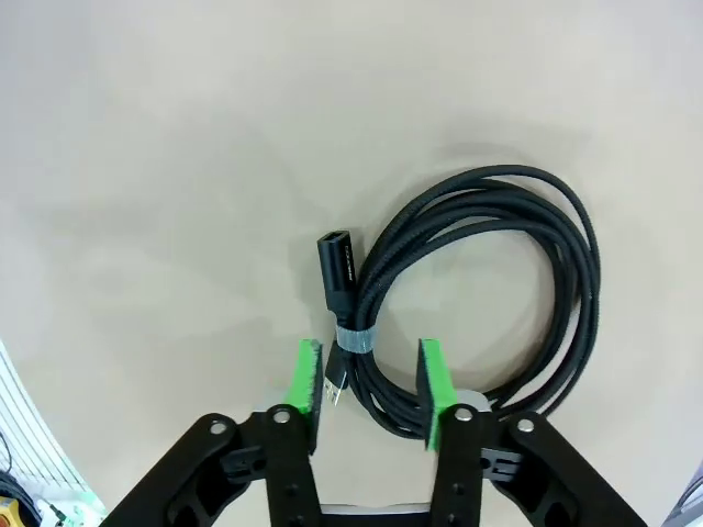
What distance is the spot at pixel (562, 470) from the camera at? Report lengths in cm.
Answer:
8.3
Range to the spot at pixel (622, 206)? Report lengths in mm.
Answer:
169
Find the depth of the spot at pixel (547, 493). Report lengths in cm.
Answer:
8.5
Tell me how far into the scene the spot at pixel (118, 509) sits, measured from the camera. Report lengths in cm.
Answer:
7.0
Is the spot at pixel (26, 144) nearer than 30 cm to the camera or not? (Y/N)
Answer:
Y
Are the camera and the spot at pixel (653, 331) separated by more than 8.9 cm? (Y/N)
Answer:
Y
